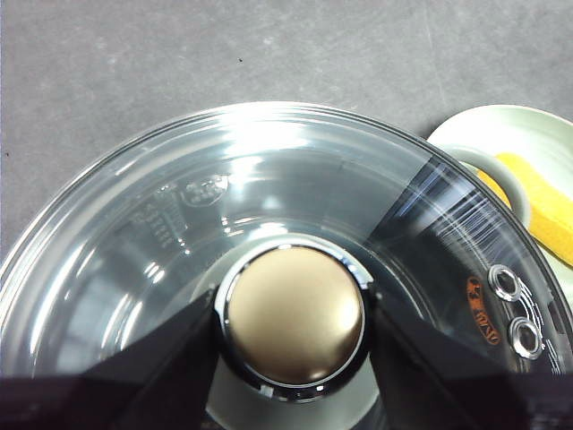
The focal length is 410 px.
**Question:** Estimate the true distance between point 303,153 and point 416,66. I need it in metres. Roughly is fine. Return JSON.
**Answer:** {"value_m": 0.27}

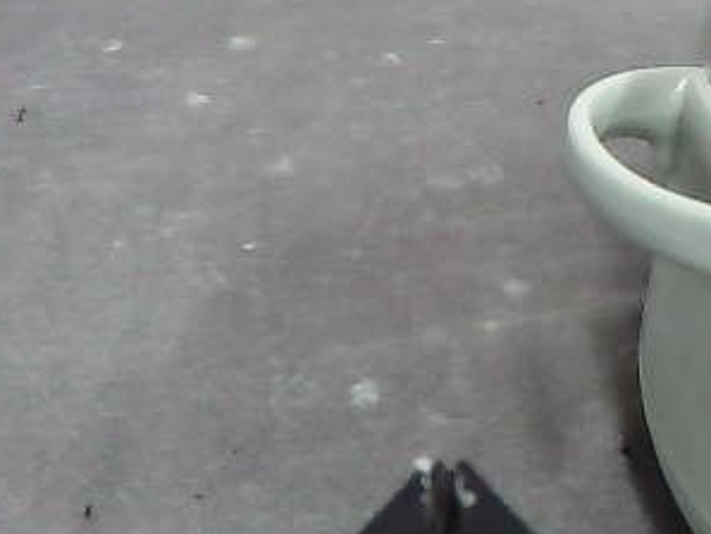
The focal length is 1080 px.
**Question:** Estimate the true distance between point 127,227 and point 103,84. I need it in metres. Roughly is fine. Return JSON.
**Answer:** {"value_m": 0.14}

